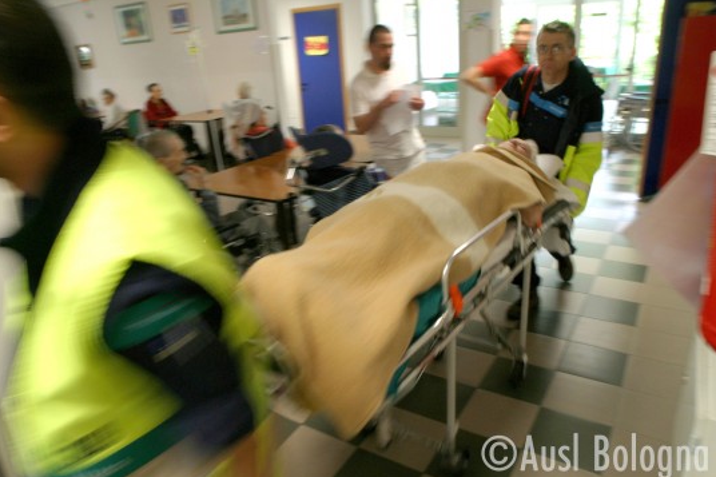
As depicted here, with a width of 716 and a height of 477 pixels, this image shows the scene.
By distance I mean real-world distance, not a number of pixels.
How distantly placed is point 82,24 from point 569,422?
29.0 feet

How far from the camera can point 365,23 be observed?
7.71 m

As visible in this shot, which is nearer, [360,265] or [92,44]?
[360,265]

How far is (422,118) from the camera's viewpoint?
7.97 meters

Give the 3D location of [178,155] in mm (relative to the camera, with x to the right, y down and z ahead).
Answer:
(-916, -422, 2491)

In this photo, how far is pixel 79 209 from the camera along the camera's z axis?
661mm

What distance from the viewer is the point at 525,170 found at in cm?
194

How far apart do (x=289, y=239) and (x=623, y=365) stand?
2.04 m

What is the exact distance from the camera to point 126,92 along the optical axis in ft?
25.8

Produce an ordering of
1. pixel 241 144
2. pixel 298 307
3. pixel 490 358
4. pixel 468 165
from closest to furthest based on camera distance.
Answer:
pixel 298 307
pixel 468 165
pixel 490 358
pixel 241 144

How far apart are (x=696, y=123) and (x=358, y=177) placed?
2.94 meters

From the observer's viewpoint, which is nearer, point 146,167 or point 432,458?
point 146,167

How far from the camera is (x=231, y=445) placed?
0.72m

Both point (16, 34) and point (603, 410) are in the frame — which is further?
point (603, 410)

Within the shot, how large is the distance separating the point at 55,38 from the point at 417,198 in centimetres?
104

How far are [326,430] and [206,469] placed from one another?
1465 mm

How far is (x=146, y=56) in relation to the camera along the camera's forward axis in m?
7.25

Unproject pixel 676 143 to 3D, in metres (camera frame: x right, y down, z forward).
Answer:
(2.64, -0.79, 4.12)

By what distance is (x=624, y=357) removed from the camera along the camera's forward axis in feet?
7.93

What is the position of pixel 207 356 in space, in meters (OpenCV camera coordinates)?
(-0.21, 0.16, 0.67)

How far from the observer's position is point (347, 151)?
3167 mm

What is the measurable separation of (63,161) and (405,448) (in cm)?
169

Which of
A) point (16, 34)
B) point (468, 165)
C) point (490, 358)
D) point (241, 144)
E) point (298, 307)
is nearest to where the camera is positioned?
point (16, 34)
